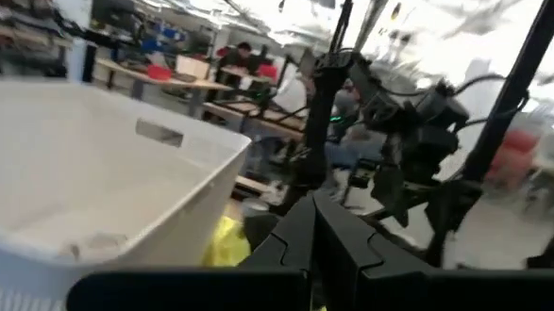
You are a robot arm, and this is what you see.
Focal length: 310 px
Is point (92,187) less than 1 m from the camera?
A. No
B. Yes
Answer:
B
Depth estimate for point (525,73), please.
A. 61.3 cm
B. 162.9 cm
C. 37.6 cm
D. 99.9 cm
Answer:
A
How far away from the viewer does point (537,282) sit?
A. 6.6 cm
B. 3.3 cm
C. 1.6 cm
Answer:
B
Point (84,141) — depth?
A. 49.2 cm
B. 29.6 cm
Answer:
A
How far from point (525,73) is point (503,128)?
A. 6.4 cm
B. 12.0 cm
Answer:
B
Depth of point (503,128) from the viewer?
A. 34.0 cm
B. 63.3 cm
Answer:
B
